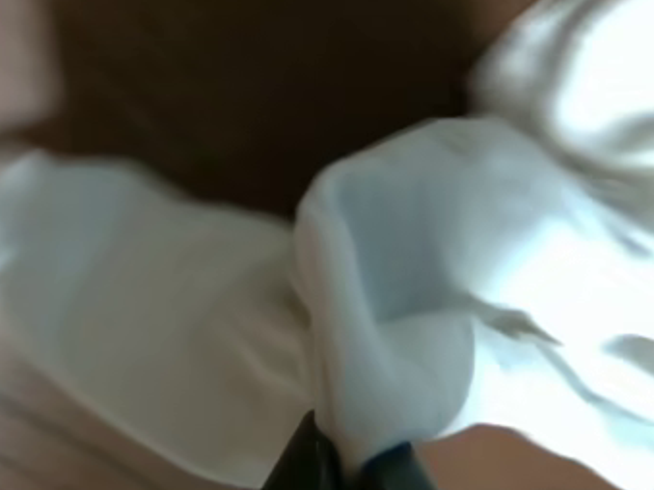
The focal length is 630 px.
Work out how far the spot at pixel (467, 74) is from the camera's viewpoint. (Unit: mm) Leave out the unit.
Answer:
193
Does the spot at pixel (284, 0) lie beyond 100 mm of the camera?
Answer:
Yes
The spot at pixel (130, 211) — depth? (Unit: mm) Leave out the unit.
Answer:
166
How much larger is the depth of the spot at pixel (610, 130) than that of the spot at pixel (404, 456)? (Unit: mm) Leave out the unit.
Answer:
135
